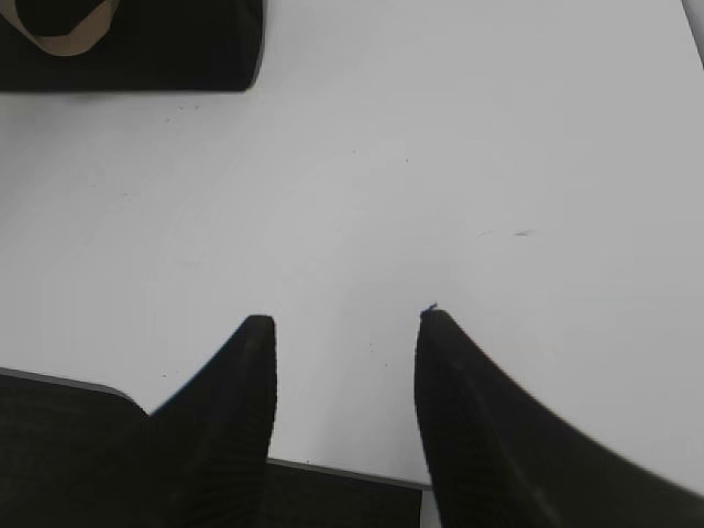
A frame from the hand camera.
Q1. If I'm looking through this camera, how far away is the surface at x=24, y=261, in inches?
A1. The range from the camera to the surface at x=24, y=261 is 13.9 in.

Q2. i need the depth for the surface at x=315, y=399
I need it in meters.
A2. Measured from the camera, the surface at x=315, y=399 is 0.309 m away.

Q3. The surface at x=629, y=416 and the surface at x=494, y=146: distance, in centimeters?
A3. Going straight from the surface at x=629, y=416 to the surface at x=494, y=146 covers 21.6 cm.

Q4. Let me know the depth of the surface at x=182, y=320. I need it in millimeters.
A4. The surface at x=182, y=320 sits 333 mm from the camera.

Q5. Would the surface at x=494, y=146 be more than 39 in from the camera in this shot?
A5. No

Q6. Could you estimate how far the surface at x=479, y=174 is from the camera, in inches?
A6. The range from the camera to the surface at x=479, y=174 is 16.2 in.

